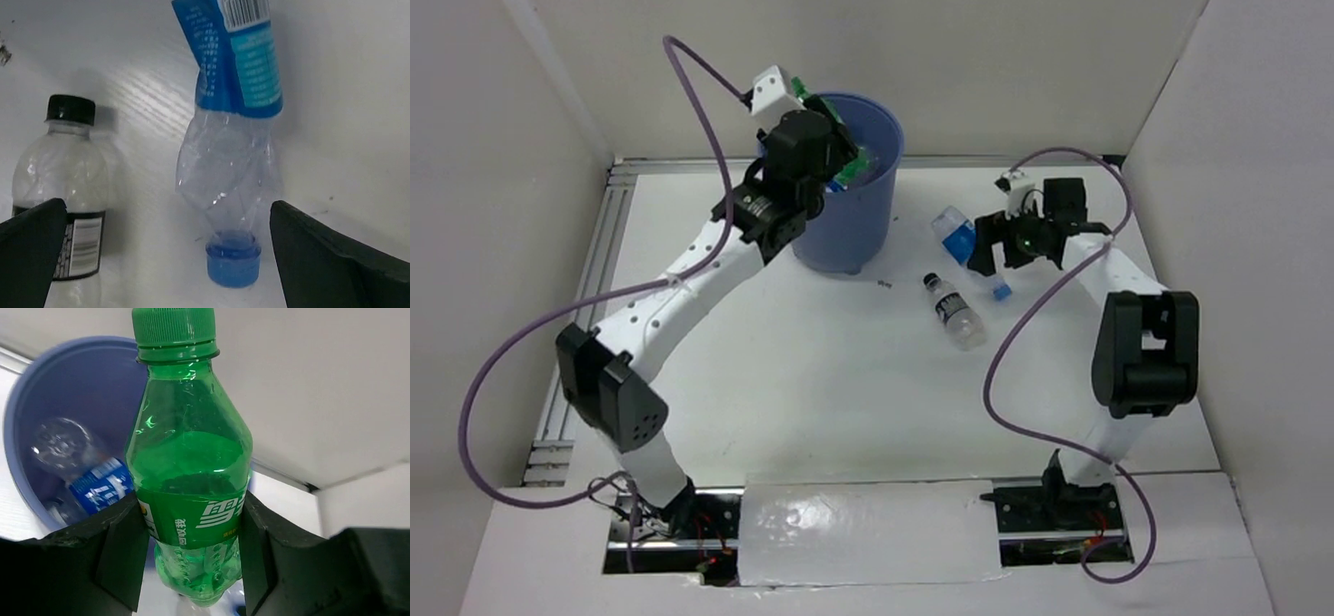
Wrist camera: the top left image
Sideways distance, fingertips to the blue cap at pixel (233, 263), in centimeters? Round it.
It comes to 4 cm right.
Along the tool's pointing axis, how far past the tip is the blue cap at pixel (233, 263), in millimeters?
Estimated 7 mm.
